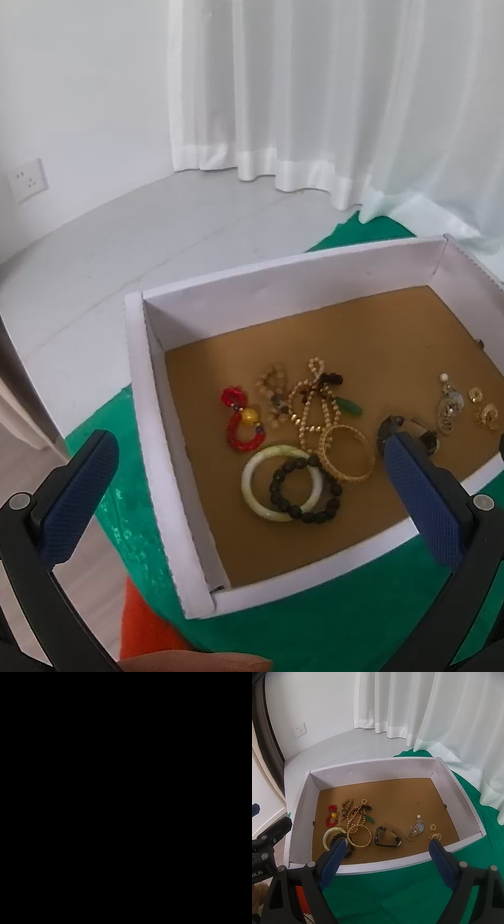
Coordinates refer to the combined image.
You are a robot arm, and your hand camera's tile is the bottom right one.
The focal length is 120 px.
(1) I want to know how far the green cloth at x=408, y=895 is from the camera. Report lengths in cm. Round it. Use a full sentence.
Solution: In this image, the depth of the green cloth at x=408, y=895 is roughly 21 centimetres.
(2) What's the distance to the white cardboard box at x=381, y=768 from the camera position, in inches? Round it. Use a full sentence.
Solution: The white cardboard box at x=381, y=768 lies at roughly 16 inches from the camera.
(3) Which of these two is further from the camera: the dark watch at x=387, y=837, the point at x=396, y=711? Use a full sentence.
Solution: Of the dark watch at x=387, y=837 and the point at x=396, y=711, the more remote from the camera is the point at x=396, y=711.
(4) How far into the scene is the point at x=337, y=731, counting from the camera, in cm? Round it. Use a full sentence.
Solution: Relative to the camera, the point at x=337, y=731 sits at a depth of 80 centimetres.
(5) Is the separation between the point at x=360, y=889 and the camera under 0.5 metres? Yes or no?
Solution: yes
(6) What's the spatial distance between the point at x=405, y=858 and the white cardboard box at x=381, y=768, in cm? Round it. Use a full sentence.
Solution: The actual distance between the point at x=405, y=858 and the white cardboard box at x=381, y=768 is close to 30 centimetres.
